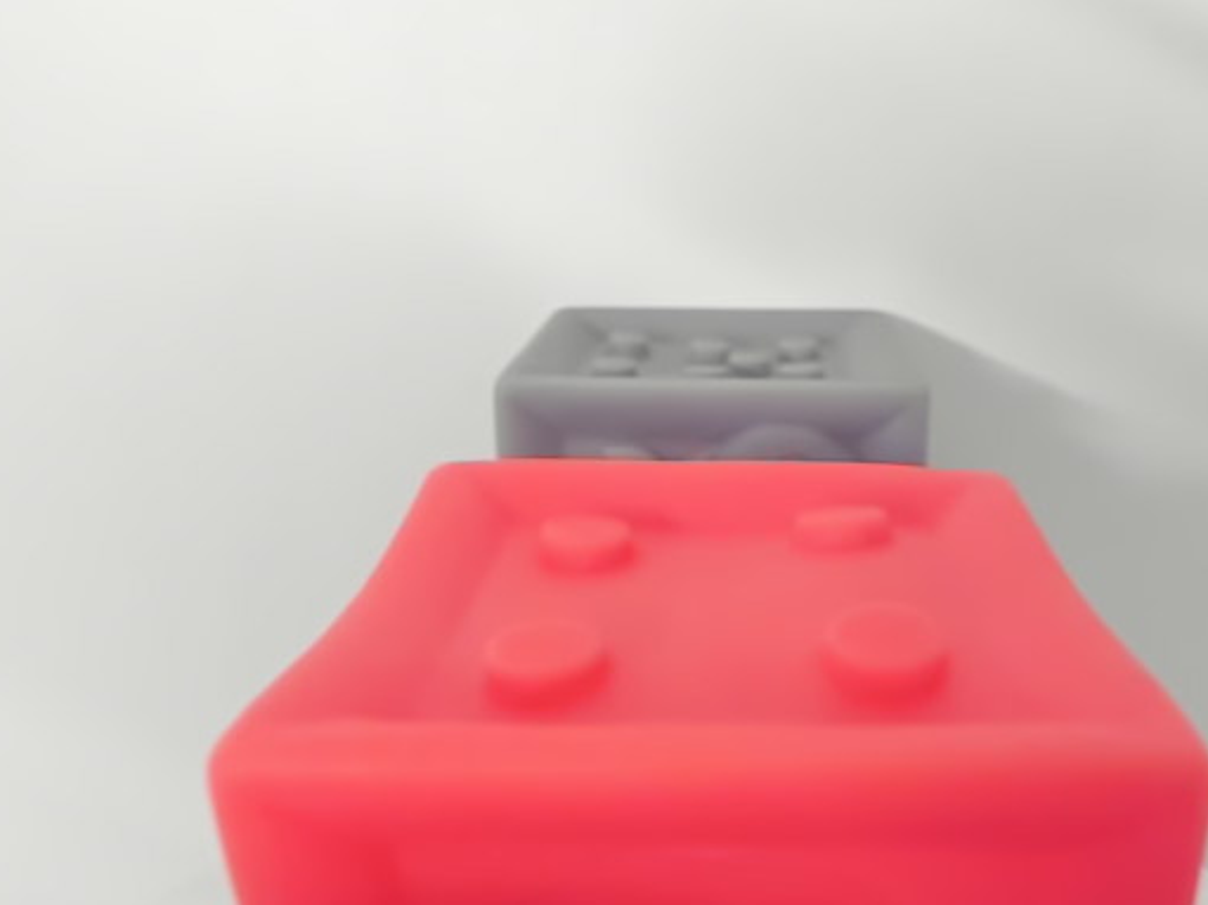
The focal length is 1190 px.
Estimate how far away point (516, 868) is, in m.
0.068
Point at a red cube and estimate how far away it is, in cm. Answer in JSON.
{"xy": [663, 747], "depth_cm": 6.7}
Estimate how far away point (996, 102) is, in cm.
18.5
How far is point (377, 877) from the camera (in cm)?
6.9
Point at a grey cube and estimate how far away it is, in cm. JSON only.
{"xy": [677, 383], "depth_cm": 14.7}
